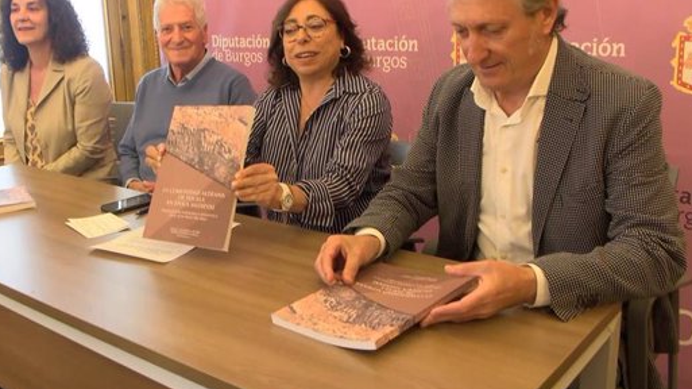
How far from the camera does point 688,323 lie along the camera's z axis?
2.60 m

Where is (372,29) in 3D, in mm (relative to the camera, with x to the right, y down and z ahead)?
(115, -708, 3074)

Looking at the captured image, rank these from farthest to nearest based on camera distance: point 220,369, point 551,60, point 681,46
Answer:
1. point 681,46
2. point 551,60
3. point 220,369

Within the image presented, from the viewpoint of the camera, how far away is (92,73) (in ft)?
9.89

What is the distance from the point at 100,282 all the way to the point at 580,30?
1.86 metres

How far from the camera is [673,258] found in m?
1.47

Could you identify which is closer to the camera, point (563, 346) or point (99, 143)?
point (563, 346)

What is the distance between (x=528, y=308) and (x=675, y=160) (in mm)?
1384

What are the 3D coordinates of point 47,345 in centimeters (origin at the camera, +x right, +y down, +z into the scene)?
(-77, 39, 183)

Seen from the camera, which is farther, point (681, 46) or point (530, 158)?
point (681, 46)

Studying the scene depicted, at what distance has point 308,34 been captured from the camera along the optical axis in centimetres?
216

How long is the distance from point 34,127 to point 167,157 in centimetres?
157

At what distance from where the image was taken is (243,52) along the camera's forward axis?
3593 mm

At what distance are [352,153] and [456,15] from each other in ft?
2.17

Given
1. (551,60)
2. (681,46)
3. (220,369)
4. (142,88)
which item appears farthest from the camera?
(142,88)

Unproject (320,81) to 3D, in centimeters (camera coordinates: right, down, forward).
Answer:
(-8, -35, 225)

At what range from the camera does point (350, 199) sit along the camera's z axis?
2.11 metres

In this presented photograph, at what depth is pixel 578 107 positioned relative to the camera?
5.12 feet

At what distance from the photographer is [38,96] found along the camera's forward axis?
3.03m

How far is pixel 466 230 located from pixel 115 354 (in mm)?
886

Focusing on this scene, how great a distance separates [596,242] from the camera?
5.29 ft

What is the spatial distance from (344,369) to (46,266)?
2.84 ft

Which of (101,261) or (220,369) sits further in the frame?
(101,261)
